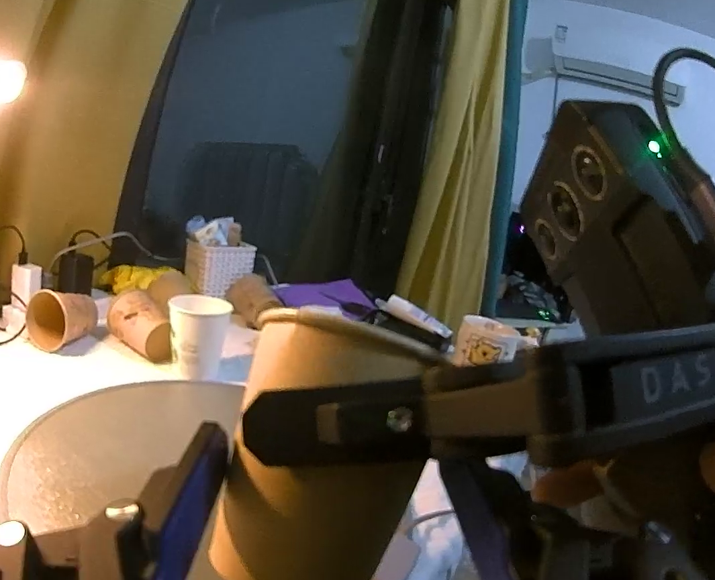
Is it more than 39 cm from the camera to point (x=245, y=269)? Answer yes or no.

yes

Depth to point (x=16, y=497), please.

approximately 16.6 cm

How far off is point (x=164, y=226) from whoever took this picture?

approximately 71.3 cm

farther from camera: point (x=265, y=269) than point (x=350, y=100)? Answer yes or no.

no

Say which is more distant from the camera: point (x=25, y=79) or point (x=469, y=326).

point (x=469, y=326)

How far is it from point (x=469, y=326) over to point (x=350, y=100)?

approximately 100.9 cm

